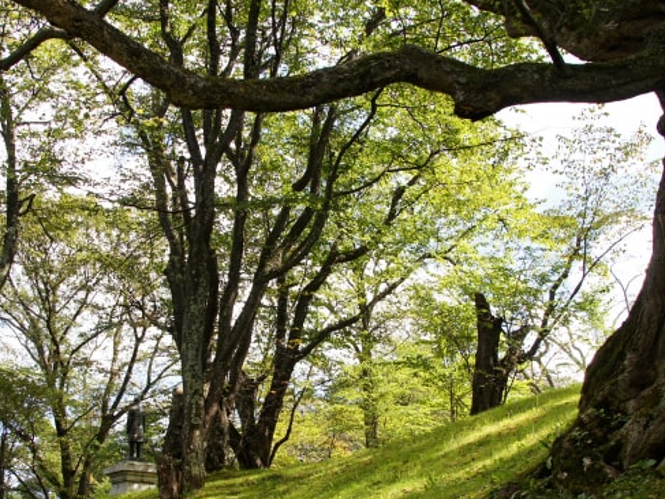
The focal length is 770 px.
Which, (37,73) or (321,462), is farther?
(37,73)

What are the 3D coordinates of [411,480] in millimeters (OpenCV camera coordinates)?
(1048, 3063, 10070)

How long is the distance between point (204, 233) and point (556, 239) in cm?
1238

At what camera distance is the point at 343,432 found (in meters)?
30.2

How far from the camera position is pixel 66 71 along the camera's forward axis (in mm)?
20138

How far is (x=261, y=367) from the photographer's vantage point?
2230 cm

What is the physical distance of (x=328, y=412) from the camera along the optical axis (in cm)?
2662

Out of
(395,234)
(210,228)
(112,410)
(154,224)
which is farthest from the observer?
(112,410)

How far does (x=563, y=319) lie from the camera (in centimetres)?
2390

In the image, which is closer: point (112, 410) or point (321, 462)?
point (321, 462)

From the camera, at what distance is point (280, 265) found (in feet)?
55.3

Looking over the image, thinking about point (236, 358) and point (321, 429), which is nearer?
point (236, 358)

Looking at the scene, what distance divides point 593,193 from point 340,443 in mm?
14363

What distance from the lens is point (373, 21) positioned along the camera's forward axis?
53.0 ft

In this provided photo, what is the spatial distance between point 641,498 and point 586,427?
4.07ft

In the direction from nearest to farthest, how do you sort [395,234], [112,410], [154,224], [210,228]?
[210,228] → [395,234] → [154,224] → [112,410]

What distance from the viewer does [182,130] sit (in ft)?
58.2

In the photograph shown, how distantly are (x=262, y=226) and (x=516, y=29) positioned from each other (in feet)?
46.7

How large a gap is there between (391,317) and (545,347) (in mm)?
6294

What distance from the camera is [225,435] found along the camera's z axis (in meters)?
17.9

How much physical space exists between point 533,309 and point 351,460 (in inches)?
432

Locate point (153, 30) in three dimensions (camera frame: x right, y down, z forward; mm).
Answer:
(-3705, -4469, 16294)

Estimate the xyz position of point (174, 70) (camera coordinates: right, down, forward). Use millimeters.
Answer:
(-1285, -1431, 6356)
